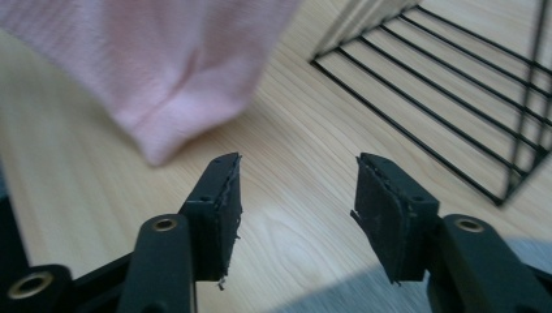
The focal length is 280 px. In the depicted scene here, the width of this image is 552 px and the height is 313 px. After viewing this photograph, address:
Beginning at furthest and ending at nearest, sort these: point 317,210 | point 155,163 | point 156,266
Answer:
point 155,163 > point 317,210 > point 156,266

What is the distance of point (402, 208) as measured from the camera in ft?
0.24

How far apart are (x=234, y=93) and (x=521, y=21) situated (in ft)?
1.06

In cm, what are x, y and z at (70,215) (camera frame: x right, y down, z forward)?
(-13.8, 4.0, 19.0)

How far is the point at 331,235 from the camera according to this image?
0.588 ft

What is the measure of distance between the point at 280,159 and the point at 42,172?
7.00 inches

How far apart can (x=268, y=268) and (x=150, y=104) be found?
14.2 cm

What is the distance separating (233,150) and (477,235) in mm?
175

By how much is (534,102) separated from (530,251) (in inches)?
5.59

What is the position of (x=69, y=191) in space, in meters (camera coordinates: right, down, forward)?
(-0.147, 0.025, 0.200)

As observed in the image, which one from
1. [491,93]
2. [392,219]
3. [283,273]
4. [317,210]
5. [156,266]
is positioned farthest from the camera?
[491,93]

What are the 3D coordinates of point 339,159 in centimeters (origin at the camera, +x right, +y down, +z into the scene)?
(4.7, 0.3, 21.0)

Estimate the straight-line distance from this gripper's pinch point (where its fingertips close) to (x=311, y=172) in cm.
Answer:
9.4

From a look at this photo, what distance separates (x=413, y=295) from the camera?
153mm

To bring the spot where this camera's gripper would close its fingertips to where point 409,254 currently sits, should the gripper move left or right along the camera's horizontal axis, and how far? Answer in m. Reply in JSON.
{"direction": "right", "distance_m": 0.026}

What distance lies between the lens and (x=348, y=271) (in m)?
0.17

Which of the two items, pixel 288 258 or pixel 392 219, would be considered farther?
pixel 288 258

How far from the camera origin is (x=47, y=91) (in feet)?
0.84

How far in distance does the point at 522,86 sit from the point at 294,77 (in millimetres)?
200

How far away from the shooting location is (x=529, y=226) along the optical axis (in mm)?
179

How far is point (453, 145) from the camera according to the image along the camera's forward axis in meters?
0.21

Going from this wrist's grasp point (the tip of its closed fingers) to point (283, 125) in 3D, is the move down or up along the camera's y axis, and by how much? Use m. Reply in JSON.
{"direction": "up", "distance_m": 0.031}

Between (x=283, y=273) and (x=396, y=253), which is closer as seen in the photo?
(x=396, y=253)

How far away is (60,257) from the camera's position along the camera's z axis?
174 mm

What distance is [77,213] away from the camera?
19.1cm

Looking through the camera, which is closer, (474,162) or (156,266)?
(156,266)

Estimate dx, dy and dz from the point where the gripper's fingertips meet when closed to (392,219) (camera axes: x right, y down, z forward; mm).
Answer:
(23, 11, -36)
